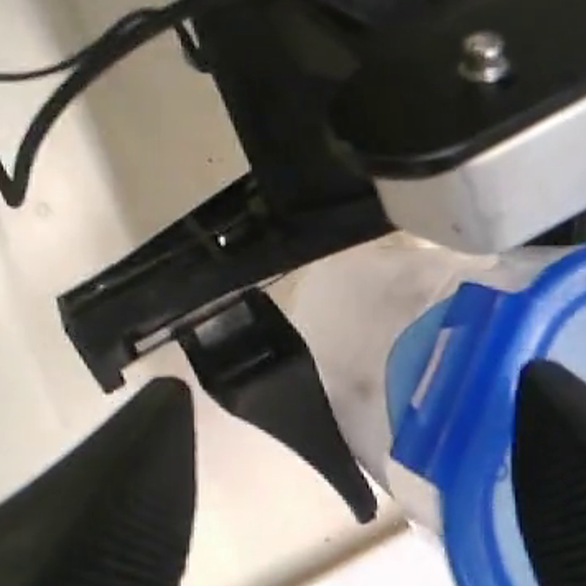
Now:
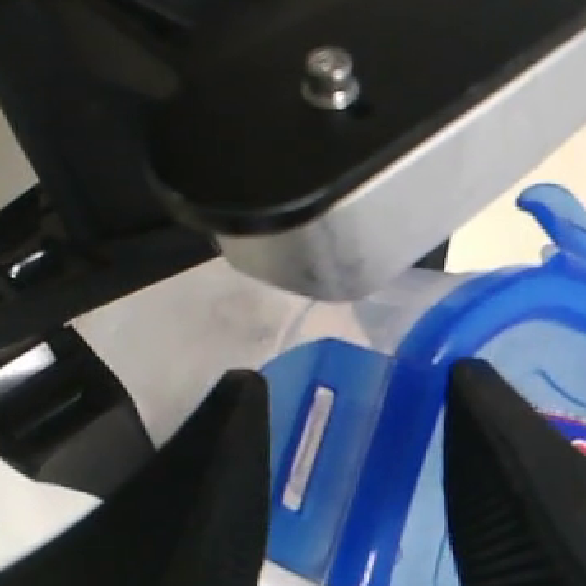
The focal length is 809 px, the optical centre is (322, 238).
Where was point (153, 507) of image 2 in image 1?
on the gripper
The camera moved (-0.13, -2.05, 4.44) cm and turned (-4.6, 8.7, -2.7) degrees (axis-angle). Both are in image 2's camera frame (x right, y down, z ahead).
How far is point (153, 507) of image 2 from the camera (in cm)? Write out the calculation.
In image 1: it moves with the camera, so can't triangulate
Depth ≈ 7.8 cm
